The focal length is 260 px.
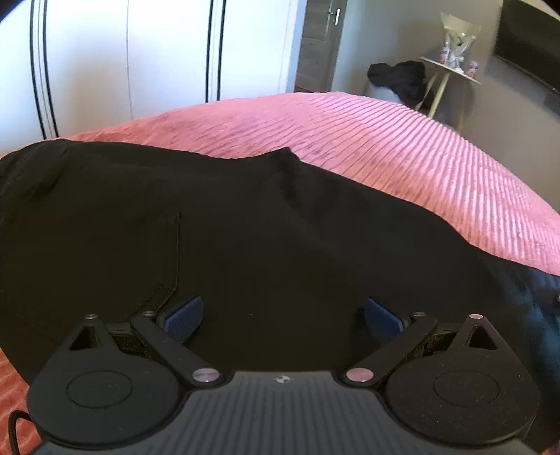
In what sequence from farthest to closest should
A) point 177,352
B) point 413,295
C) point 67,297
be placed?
1. point 413,295
2. point 67,297
3. point 177,352

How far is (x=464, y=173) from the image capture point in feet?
1.167

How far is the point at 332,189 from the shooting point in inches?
9.22

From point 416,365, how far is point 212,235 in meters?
0.147

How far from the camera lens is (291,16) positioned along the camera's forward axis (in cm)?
106.6

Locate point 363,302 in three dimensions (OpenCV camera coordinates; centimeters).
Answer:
(5.0, 4.1, 15.8)

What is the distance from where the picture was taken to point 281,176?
0.232 m

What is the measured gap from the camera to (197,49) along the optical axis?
0.952 meters

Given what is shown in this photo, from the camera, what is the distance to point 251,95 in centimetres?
126.6

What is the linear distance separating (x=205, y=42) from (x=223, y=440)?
1363mm

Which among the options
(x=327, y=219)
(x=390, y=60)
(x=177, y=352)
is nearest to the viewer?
(x=177, y=352)

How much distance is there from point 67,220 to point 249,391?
0.646 feet

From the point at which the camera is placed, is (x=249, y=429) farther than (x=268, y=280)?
No

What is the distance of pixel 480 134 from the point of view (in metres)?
1.383

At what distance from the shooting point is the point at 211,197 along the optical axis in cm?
19.7

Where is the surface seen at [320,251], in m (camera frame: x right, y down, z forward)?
(0.025, 0.010, 0.182)

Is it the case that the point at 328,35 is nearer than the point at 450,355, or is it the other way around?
the point at 450,355

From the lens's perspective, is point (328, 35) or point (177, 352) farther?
point (328, 35)

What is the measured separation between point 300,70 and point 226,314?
3.092 meters

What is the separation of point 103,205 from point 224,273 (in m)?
0.114

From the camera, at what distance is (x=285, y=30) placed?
111.5 cm

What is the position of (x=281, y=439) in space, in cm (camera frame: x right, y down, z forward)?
(-0.1, 4.0, 4.0)

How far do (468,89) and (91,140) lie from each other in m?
2.110
